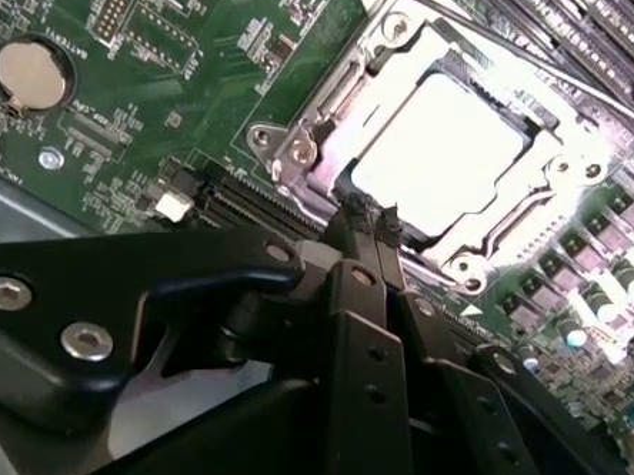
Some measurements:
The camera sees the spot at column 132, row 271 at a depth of 0.09 m.
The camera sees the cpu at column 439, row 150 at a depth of 0.18 m.
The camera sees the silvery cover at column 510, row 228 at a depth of 0.19 m.
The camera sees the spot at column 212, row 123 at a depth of 0.18 m.
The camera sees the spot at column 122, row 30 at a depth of 0.17 m.
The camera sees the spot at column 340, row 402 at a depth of 0.08 m.
